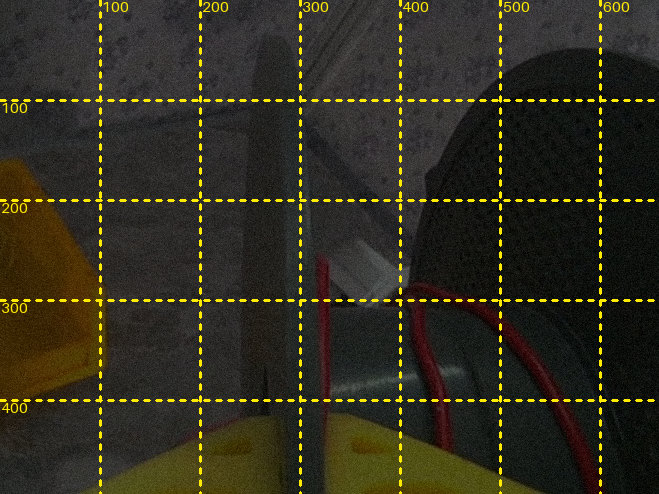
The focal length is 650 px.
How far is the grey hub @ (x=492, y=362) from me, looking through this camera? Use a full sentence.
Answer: Looking through the camera, the grey hub @ (x=492, y=362) is about 12.6 cm away.
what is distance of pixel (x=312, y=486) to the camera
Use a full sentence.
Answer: Pixel (x=312, y=486) lies at roughly 6.1 cm from the camera.
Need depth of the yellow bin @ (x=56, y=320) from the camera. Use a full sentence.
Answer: The z-distance from the camera to the yellow bin @ (x=56, y=320) is 50.9 cm.
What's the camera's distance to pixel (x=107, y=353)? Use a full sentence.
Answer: Along the camera's viewing axis, pixel (x=107, y=353) is 53.6 cm out.
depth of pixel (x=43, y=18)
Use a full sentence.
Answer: The z-distance from the camera to pixel (x=43, y=18) is 53.9 cm.
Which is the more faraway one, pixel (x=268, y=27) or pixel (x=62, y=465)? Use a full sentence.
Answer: Comparing how far pixel (x=268, y=27) and pixel (x=62, y=465) are from the camera, the farther is pixel (x=268, y=27).
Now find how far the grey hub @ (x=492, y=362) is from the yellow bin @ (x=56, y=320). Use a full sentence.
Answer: The direct distance between the yellow bin @ (x=56, y=320) and the grey hub @ (x=492, y=362) works out to 46.0 cm.
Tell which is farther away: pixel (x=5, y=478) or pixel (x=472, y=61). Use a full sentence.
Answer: In this photo, of pixel (x=5, y=478) and pixel (x=472, y=61), the more distant one is pixel (x=472, y=61).
